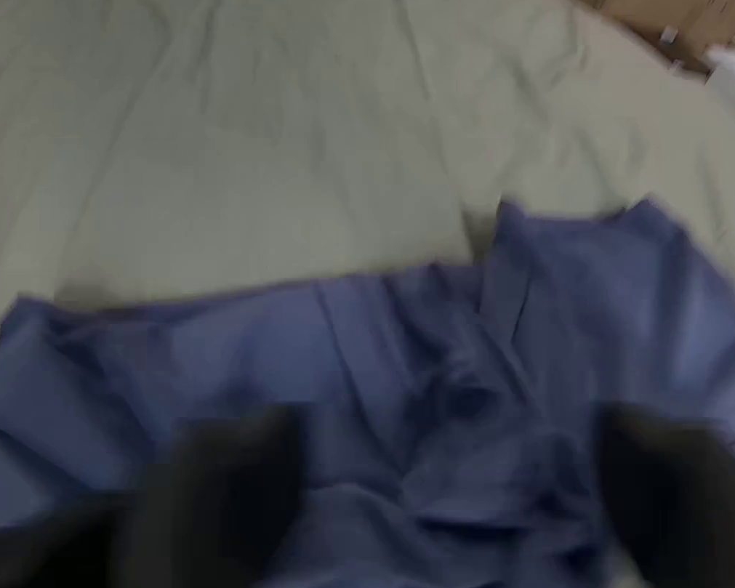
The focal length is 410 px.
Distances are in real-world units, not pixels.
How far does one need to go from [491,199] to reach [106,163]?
9.32 inches

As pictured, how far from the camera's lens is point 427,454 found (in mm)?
153

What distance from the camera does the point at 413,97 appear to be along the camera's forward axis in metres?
0.280

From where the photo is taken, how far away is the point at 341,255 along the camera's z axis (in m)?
0.207

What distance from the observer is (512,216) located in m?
0.202

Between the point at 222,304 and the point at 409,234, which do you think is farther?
the point at 409,234

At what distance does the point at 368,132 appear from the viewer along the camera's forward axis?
0.252 m

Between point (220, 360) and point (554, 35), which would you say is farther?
point (554, 35)

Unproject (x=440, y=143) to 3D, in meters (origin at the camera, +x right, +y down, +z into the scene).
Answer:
(0.047, -0.100, 0.258)

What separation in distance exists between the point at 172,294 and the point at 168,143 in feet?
0.334

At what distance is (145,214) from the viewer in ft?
0.657

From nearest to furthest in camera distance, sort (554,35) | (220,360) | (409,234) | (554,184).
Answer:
(220,360)
(409,234)
(554,184)
(554,35)

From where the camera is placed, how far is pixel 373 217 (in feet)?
0.724

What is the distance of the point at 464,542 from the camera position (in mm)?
144

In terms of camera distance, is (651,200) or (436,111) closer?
(651,200)

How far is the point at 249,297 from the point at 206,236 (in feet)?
0.149

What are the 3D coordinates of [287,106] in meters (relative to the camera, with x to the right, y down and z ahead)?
(-0.057, -0.121, 0.253)

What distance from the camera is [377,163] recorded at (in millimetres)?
241

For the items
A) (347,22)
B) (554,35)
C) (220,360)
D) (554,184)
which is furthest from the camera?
(554,35)

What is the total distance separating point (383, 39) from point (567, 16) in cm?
35.2

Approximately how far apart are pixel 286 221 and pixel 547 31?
16.80 inches

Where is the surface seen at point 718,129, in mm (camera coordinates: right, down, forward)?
(466, -212, 384)

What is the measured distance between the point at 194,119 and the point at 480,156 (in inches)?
7.52
